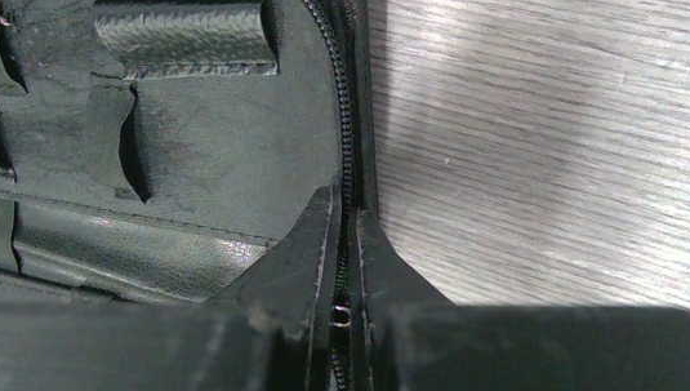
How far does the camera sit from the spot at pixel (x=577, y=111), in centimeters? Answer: 13.0 centimeters.
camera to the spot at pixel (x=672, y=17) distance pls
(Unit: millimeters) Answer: 115 millimeters.
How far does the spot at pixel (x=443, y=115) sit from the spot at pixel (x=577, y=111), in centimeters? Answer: 3.3 centimeters.
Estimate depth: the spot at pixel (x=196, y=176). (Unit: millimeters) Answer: 178 millimeters.
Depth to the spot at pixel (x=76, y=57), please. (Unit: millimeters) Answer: 177 millimeters.
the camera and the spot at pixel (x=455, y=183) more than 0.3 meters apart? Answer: Nope.
